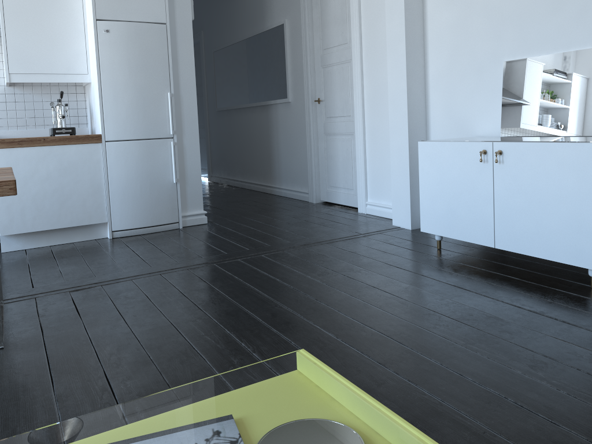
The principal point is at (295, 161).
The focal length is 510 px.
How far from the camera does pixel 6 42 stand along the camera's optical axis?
4.43 metres

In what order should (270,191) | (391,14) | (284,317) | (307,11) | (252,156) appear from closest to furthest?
(284,317) → (391,14) → (307,11) → (270,191) → (252,156)

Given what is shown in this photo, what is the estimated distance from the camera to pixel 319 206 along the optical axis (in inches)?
213

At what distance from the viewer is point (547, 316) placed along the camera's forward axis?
2218 millimetres

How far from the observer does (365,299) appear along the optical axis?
2.53 meters

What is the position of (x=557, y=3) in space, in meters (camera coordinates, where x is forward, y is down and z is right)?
(3.08, -0.96, 1.58)

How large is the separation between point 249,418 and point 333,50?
6.41m

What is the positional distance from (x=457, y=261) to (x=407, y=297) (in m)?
0.74

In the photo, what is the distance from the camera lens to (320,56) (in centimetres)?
546

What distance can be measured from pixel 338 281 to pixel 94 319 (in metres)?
1.27

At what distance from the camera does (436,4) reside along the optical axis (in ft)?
12.8

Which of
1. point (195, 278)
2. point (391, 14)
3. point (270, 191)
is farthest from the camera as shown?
point (270, 191)

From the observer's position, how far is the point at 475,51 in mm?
3630

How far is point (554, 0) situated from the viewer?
3.09 metres

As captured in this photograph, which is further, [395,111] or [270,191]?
[270,191]

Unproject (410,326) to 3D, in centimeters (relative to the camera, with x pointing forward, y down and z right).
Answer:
(218, 71, 49)

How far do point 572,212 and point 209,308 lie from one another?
1851 mm

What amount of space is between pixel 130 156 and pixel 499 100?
2934 mm

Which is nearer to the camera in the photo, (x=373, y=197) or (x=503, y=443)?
(x=503, y=443)

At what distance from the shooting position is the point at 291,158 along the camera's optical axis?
607cm

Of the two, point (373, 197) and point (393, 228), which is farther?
point (373, 197)

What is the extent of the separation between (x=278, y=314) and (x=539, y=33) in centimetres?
235

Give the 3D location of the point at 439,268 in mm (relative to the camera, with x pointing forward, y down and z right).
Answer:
(2995, 631, 842)
